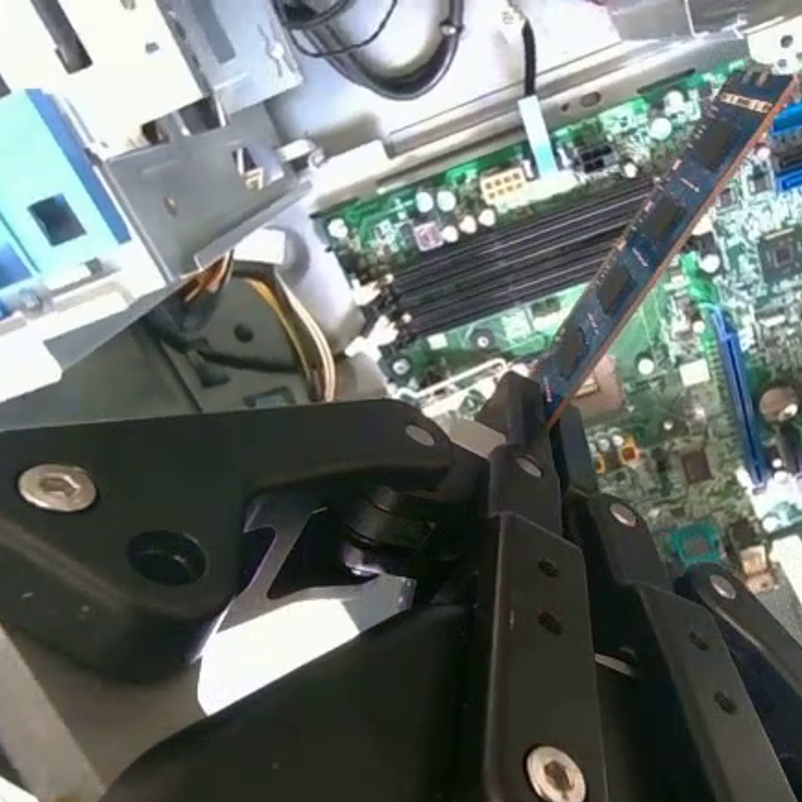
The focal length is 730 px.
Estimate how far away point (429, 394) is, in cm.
35.8
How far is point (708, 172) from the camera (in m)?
0.136
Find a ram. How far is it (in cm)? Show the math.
Pixel: (666, 211)
Endpoints: (546, 388), (770, 72)
Apparent span = √((770 − 546)² + (388 − 72)²) = 387 px
True span ≈ 7.3 cm
Distance from the camera = focal length × true span / apparent span = 730 × 7.3 / 387 = 13.8 cm
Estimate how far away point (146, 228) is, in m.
0.198
